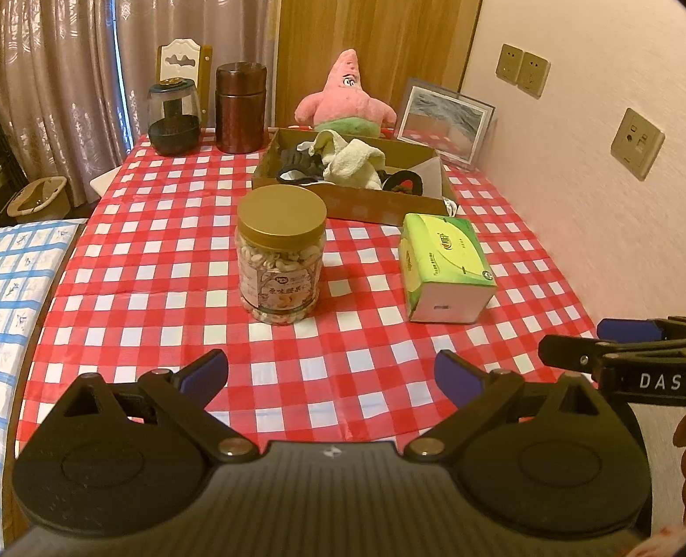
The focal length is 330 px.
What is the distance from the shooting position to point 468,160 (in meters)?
0.706

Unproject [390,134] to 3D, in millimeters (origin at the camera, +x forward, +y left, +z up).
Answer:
(808, -129, 383)

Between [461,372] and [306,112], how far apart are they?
0.684 m

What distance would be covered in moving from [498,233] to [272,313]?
0.447m

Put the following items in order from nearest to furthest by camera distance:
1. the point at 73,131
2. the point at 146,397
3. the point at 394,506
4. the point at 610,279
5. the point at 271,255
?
the point at 394,506, the point at 146,397, the point at 271,255, the point at 610,279, the point at 73,131

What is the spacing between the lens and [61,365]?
11.00 inches

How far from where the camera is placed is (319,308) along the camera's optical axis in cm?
41.1

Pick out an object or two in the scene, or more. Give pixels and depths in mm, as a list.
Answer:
- table (165, 268): 418 mm

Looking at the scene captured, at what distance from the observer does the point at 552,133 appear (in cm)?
50.0

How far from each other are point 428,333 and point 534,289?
235 millimetres

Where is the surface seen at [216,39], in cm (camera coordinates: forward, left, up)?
(116.3, 59.4, 114.0)

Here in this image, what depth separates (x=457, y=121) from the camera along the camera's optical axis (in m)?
0.678

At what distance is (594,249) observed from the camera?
0.442 m

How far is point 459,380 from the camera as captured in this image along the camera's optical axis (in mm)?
114

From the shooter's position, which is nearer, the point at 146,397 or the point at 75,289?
the point at 146,397

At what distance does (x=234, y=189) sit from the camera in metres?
0.566

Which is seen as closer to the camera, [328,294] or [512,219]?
[328,294]

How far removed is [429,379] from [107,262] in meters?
0.481
